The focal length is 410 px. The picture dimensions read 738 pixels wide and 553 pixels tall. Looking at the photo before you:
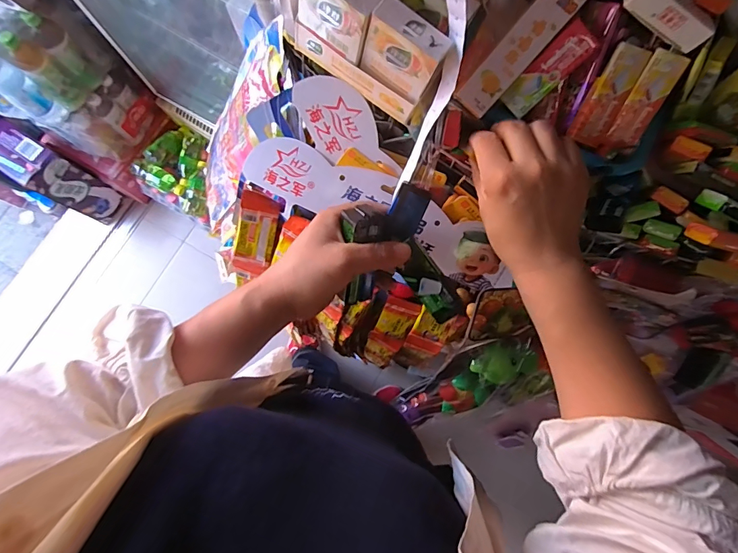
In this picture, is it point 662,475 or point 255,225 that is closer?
point 662,475

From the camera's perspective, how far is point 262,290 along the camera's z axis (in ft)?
1.037

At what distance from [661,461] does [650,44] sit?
0.317m

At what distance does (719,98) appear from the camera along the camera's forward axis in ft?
1.138

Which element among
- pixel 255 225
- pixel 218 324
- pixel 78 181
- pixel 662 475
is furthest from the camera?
pixel 78 181

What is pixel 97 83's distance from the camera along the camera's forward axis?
970 mm

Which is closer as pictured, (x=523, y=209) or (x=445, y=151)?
(x=523, y=209)

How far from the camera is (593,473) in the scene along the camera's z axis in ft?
0.919

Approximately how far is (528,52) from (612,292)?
0.253 meters

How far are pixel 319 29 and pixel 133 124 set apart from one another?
997 millimetres

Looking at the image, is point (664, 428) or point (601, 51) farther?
point (601, 51)

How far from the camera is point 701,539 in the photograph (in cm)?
25.1

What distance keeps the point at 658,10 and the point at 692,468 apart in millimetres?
308

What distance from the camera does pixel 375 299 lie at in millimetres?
481

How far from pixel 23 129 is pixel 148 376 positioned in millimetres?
1198

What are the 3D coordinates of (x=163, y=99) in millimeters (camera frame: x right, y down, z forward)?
(-570, -493, 1105)

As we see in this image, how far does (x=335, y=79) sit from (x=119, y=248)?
1.217 metres

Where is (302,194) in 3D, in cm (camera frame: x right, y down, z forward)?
(-7.0, -8.7, 42.6)

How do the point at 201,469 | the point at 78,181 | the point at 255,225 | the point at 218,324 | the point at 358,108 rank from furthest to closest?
1. the point at 78,181
2. the point at 255,225
3. the point at 358,108
4. the point at 218,324
5. the point at 201,469

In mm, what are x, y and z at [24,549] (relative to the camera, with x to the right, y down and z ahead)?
(-137, 108, 167)

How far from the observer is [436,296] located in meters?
0.349

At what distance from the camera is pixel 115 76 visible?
993mm

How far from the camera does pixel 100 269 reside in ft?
4.248
